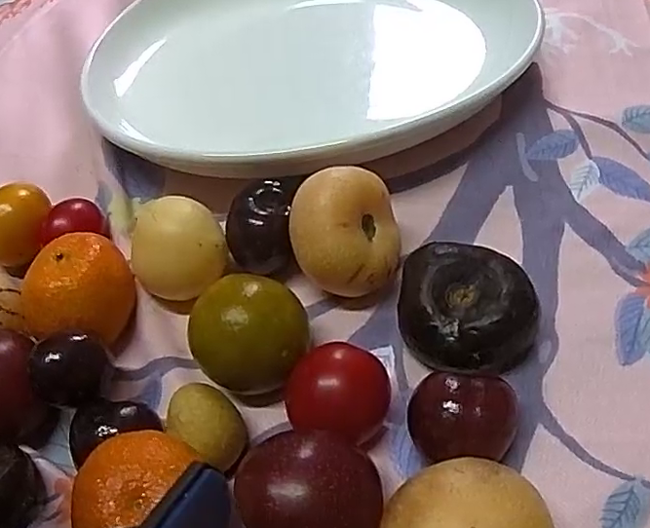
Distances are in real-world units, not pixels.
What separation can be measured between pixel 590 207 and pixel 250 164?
5.53 inches

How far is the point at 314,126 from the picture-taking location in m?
0.286

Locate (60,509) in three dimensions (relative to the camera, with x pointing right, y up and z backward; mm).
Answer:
(-92, -77, -174)

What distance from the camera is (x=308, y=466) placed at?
0.145 meters

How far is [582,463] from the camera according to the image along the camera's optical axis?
16.4 centimetres

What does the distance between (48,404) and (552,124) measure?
0.250m

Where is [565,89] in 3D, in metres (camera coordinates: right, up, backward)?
(0.123, 0.094, -0.288)

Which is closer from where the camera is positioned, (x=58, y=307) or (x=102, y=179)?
(x=58, y=307)

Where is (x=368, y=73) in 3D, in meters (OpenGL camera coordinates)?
(0.020, 0.102, -0.311)

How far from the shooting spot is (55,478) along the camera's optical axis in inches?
7.19

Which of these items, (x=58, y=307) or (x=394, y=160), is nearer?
(x=58, y=307)

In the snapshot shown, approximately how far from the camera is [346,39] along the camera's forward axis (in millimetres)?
339

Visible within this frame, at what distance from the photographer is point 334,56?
1.074 ft

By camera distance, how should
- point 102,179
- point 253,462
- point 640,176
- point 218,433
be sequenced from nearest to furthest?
1. point 253,462
2. point 218,433
3. point 640,176
4. point 102,179

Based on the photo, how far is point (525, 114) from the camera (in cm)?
27.7

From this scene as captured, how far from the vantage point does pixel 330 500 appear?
0.140 m

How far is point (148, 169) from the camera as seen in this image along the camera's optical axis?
0.292 meters

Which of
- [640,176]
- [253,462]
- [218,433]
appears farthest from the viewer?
[640,176]

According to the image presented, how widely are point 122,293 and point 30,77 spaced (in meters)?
0.274

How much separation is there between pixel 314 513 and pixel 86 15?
17.94 inches

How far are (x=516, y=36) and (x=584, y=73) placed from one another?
0.044 meters

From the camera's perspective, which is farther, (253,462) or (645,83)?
(645,83)

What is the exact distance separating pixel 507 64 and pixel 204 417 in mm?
209
